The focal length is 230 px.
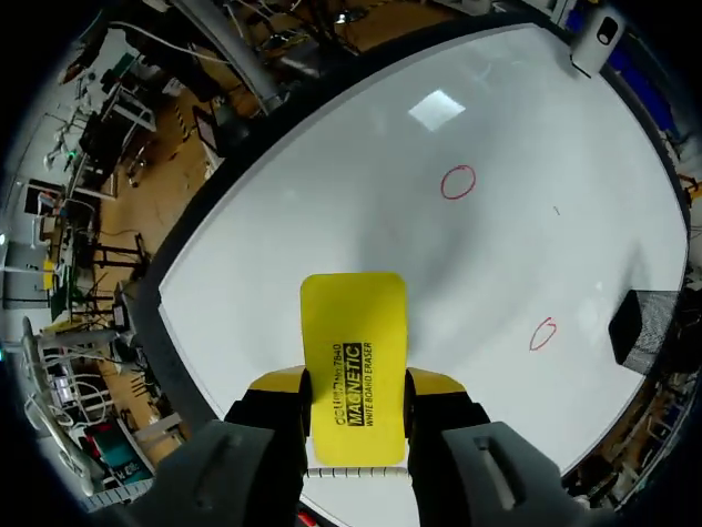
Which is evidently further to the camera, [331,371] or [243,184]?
[243,184]

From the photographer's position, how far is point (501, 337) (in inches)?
6.42

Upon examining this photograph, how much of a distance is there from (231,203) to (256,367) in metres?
0.178

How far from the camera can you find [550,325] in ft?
0.497

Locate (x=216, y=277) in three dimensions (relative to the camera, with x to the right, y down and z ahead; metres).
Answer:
(-0.148, 0.015, 0.228)

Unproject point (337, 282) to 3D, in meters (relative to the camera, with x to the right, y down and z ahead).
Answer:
(-0.006, 0.008, 0.098)

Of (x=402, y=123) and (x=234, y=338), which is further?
(x=234, y=338)

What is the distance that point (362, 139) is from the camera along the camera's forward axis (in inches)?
7.92

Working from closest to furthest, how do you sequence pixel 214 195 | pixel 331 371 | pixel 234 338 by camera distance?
pixel 331 371
pixel 234 338
pixel 214 195

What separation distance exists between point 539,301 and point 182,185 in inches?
72.89

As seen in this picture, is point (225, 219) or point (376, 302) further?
point (225, 219)

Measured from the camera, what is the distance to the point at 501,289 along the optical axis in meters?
0.166

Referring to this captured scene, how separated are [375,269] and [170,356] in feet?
1.052

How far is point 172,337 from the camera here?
0.244 meters

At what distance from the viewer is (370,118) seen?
201 millimetres

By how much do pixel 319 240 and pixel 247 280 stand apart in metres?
0.085

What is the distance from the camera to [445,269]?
17.9 cm

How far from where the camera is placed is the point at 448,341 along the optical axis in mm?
174

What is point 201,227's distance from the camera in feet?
0.784

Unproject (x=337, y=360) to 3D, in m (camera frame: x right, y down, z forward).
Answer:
(-0.006, 0.040, 0.091)

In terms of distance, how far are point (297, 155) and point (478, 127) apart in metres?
0.184

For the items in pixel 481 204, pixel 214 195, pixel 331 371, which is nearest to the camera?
pixel 331 371

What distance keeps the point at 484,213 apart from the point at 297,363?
0.704 ft
